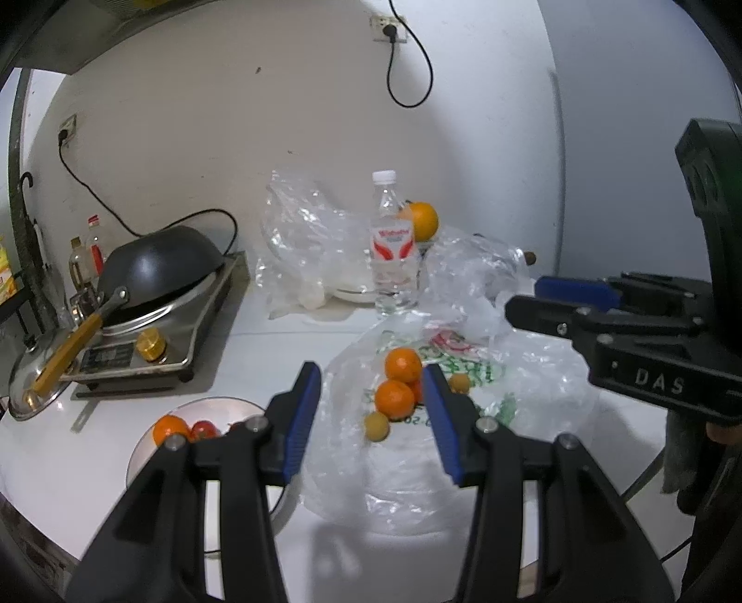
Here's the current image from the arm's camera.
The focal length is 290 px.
Q1. Determine whether the orange at (395, 398) is wider than 0.08 meters. Reply YES or NO.
A1. NO

Q2. What is the distance between the white plate at (222, 411) and the red tomato at (202, 430), measured point to point? A rough figure will do.
A2. About 0.04 meters

Q3. Compute the depth of the white plate at (222, 411) in camera coordinates. A rough figure will do.
A3. About 0.26 meters

